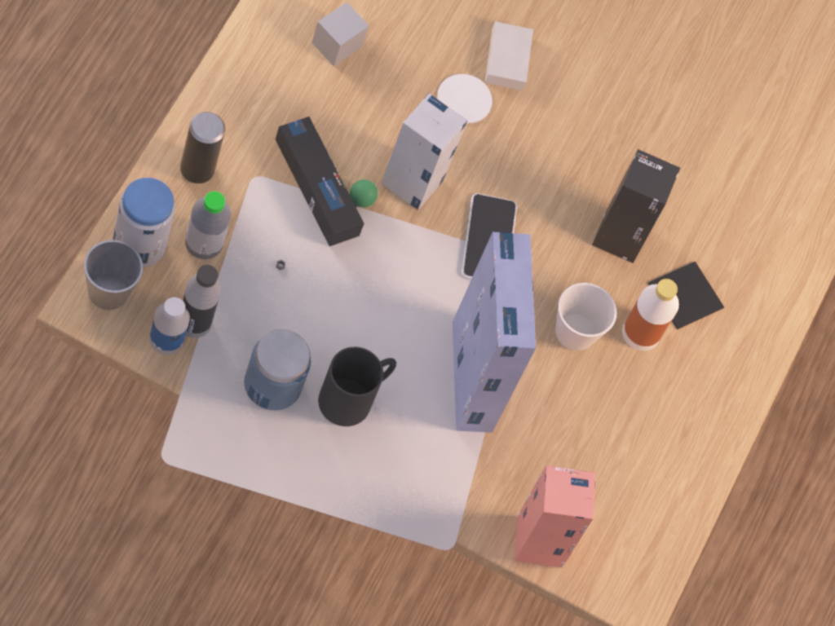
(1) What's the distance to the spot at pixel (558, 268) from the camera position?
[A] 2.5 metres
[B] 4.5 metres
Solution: [B] 4.5 metres
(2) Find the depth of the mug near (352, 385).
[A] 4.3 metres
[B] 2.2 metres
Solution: [A] 4.3 metres
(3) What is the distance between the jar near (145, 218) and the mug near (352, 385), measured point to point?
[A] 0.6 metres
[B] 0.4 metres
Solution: [B] 0.4 metres
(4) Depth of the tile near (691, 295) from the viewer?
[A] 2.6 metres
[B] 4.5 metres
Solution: [B] 4.5 metres
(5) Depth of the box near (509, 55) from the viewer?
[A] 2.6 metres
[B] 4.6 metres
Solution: [B] 4.6 metres
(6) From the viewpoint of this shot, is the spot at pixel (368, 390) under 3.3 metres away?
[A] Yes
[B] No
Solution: [B] No
